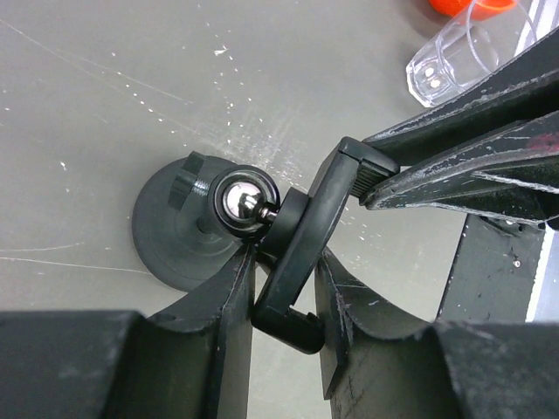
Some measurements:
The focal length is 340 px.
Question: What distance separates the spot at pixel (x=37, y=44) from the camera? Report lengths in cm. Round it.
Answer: approx. 26 cm

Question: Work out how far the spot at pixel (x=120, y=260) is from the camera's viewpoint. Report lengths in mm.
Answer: approx. 265 mm

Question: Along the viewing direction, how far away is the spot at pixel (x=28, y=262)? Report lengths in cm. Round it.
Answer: approx. 25 cm

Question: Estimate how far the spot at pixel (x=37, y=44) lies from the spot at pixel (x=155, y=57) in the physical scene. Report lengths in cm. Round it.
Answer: approx. 8 cm

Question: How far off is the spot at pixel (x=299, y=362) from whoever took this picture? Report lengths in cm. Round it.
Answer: approx. 31 cm

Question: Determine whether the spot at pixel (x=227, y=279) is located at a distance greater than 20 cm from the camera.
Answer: no

